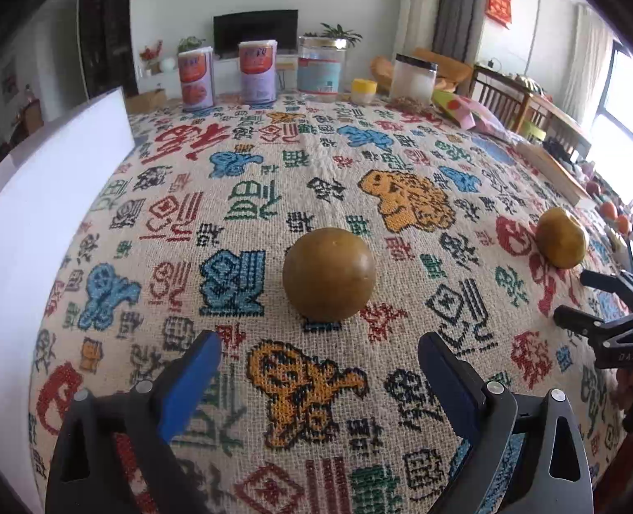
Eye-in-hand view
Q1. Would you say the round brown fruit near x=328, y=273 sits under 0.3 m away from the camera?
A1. yes

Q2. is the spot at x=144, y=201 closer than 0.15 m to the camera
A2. no

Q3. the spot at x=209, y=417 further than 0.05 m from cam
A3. yes

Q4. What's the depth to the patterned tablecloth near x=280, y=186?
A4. 0.218 m

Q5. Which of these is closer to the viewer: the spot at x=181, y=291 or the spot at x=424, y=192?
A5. the spot at x=181, y=291

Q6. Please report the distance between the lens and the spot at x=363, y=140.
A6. 0.298 m

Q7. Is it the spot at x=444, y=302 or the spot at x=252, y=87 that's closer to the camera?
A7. the spot at x=444, y=302

